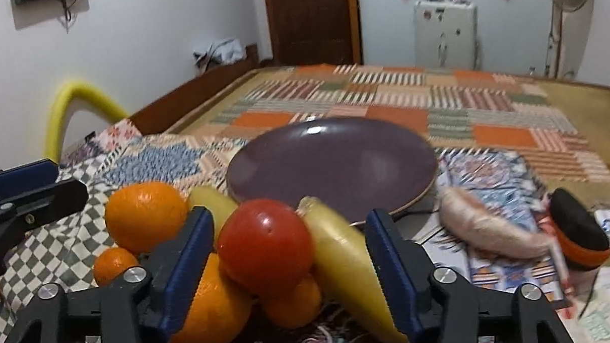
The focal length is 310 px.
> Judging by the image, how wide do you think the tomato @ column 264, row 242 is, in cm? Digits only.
4.5
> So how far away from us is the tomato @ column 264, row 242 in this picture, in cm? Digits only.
13.1
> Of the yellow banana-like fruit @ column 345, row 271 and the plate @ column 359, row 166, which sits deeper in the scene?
plate
